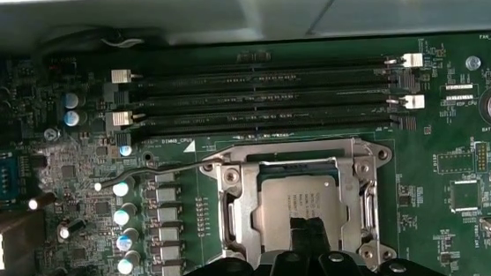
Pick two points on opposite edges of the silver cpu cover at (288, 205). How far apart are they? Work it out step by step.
Physical span: about 8.3 cm
Edges: (218, 208), (377, 203)
Span in pixels = sqrt((377 - 218)^2 + (208 - 203)^2) = 159 px
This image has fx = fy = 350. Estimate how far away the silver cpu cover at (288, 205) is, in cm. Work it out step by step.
Distance from the camera = focal length * physical span / span in pixels = 350 * 8.3 / 159 = 18.3 cm
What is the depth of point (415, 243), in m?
0.191
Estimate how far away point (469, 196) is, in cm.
19.1
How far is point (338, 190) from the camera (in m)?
0.182
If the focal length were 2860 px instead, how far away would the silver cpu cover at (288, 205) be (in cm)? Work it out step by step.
Distance from the camera = focal length * physical span / span in pixels = 2860 * 8.3 / 159 = 149.3 cm
